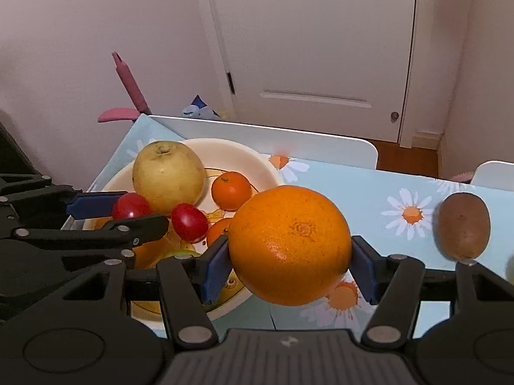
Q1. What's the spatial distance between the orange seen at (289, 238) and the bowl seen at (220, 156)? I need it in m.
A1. 0.225 m.

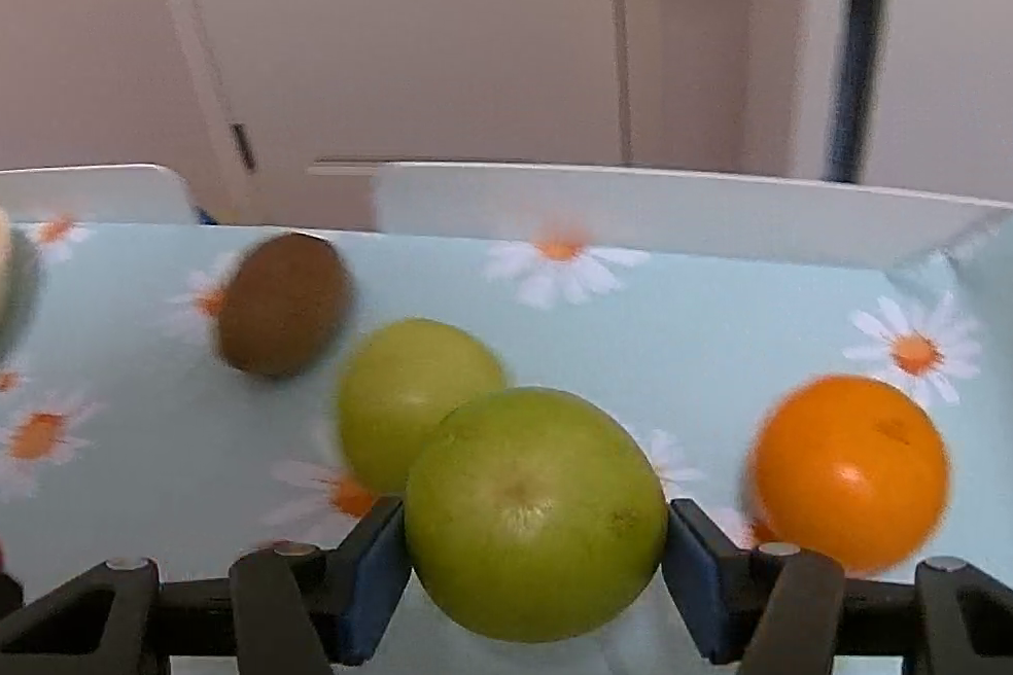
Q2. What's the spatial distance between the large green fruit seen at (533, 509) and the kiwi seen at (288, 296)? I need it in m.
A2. 0.189 m.

